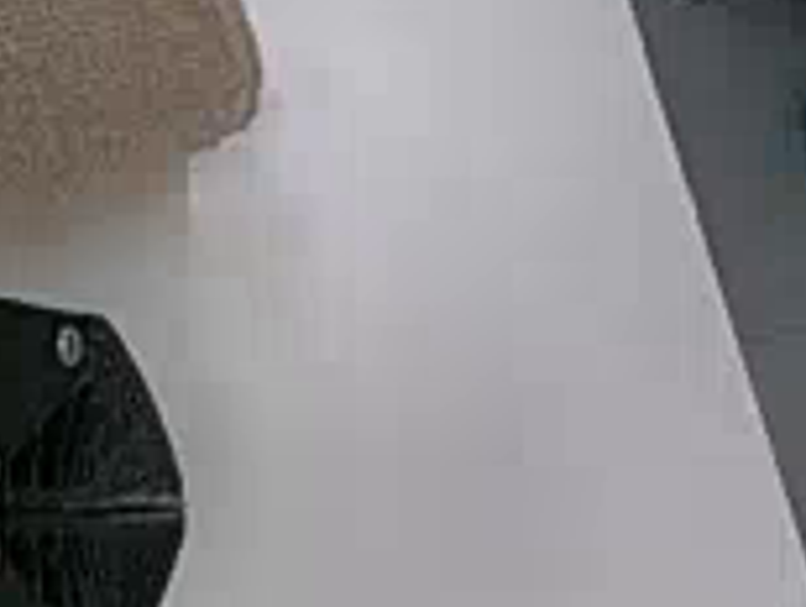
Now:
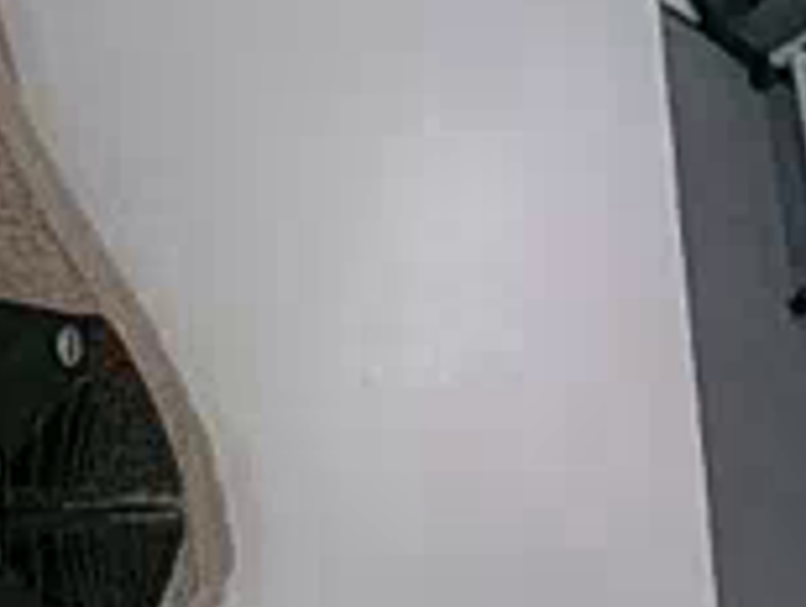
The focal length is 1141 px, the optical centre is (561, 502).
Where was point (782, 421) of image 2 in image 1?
[689, 99]
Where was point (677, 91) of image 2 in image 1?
out of view
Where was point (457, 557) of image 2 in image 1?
[425, 83]
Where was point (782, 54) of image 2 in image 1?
out of view
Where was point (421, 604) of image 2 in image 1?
[404, 122]
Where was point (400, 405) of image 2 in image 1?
out of view
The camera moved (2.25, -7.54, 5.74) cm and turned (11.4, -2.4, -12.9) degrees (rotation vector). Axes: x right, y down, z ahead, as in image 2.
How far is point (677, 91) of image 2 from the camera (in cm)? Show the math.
Match in image 1: out of view, so can't triangulate
Depth by eye ≈ 198.5 cm
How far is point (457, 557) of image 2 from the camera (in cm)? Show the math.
Match in image 1: (425, 83)
Lens distortion: small
Without the rotation = (425, 83) rotated by (-11.4, 2.4, 12.9) degrees = (546, 312)
Disparity in y = 312 - 557 = -245 px
Pixels from centre = 312 - 502 = -190 px
Depth = (focal length × move down - pixels from centre × move ahead) / disparity = (1141 × (-7.54) - (-190) × 5.74) / (-245) = (-8603.14 - (-1090.6)) / (-245) = -7512.54 / (-245) = 30.7 cm
